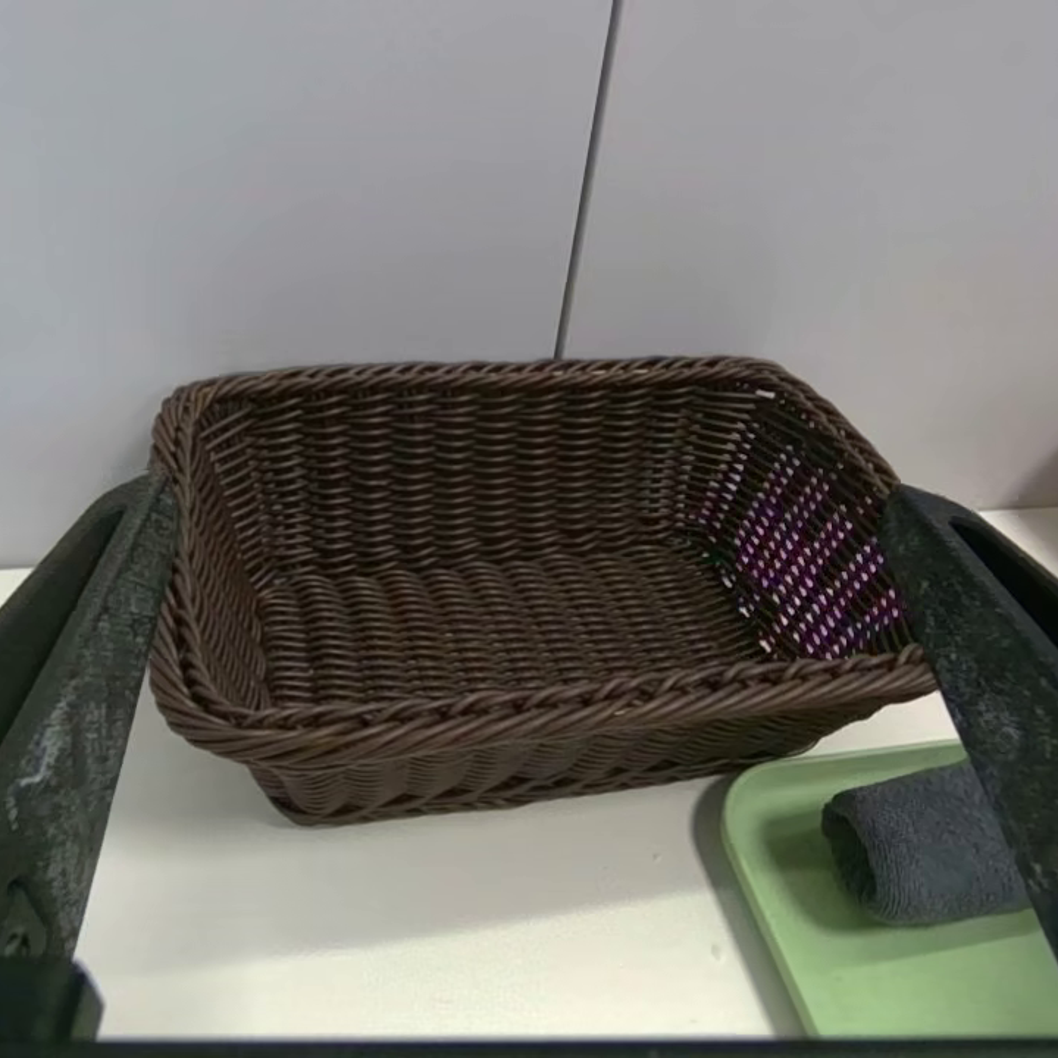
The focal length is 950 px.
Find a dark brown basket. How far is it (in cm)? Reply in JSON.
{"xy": [535, 592], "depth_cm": 45.9}
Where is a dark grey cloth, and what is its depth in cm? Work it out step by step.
Location: (914, 835)
Edge pixels: (901, 776), (939, 921)
Apparent size = √((939 − 901)² + (921 − 776)²) = 150 px
True size ≈ 4.9 cm
Depth = focal length × true size ÷ apparent size = 950 × 4.9 ÷ 150 = 31.0 cm
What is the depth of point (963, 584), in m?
0.102
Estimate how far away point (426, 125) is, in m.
0.363
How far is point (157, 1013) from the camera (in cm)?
30.5
